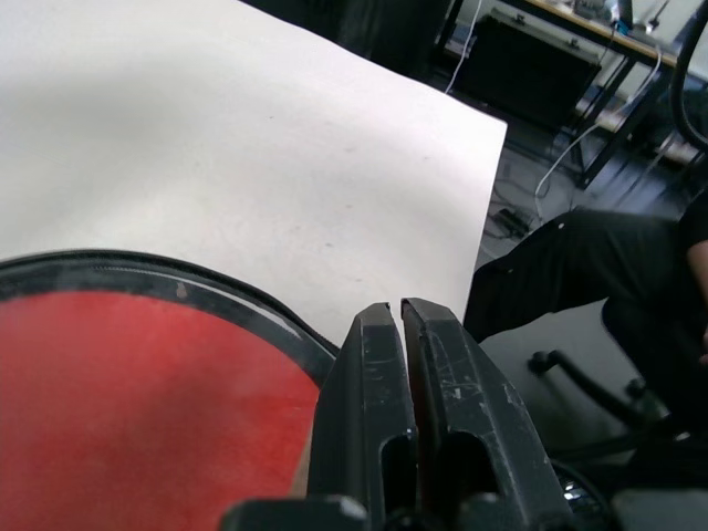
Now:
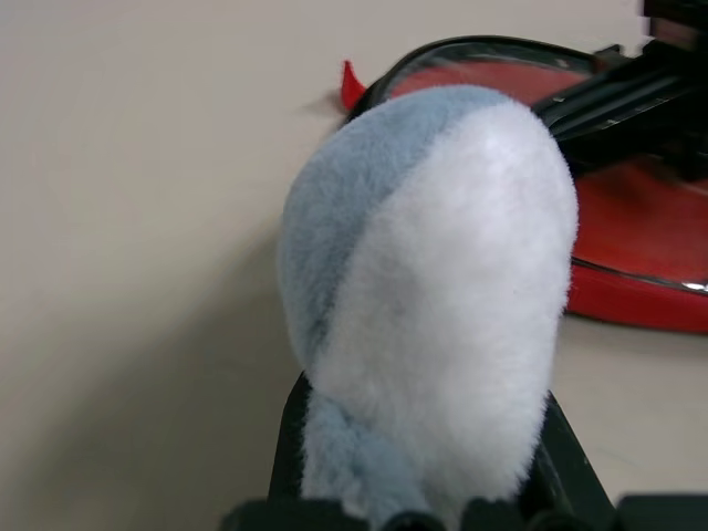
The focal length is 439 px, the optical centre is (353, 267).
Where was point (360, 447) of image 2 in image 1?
out of view
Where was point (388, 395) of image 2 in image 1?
out of view
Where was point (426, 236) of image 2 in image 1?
out of view
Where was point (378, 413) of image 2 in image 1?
out of view
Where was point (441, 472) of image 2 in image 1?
out of view
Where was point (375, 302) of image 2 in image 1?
out of view
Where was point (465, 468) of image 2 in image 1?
out of view
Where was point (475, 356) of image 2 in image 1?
out of view
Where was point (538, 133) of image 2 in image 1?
out of view
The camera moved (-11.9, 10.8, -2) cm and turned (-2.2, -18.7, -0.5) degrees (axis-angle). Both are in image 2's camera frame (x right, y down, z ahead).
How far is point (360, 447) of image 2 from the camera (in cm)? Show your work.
In image 1: out of view, so can't triangulate
Estimated depth ~ 5.7 cm
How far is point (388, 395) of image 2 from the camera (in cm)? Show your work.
In image 1: out of view, so can't triangulate
Estimated depth ~ 5.9 cm
